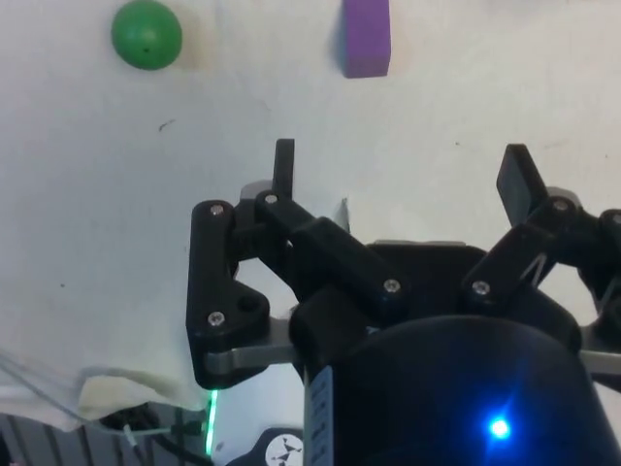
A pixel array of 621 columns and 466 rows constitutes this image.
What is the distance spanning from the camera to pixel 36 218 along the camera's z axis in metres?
0.51

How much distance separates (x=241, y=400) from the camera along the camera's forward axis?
574 millimetres

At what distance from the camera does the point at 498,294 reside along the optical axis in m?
0.13

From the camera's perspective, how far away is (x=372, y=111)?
437mm

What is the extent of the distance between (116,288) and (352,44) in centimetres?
33.0

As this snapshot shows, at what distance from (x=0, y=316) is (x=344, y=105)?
40.8 cm

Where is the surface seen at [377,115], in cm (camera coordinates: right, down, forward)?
(4.9, -9.5, 43.9)

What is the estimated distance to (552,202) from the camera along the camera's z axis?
170 millimetres

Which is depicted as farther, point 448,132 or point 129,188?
point 129,188

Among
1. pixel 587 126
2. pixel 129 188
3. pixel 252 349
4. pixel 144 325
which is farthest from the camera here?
pixel 144 325

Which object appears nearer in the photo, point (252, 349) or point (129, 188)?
point (252, 349)

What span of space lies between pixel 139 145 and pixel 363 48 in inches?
7.57

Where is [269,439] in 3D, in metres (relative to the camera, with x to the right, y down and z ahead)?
(-0.042, 0.189, 0.571)

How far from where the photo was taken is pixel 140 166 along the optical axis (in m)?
0.47

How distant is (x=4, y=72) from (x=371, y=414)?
418 millimetres

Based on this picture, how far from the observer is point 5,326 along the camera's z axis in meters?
0.60

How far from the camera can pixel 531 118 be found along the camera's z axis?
0.44 metres

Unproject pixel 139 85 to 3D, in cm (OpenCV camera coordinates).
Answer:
(-12.5, -11.3, 42.8)

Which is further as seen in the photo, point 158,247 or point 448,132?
point 158,247

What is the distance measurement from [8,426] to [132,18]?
591 millimetres

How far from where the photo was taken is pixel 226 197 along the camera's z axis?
49.1 centimetres

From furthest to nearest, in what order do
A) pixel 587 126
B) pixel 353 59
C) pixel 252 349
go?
pixel 587 126 → pixel 353 59 → pixel 252 349

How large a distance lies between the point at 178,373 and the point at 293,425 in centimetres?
15.4
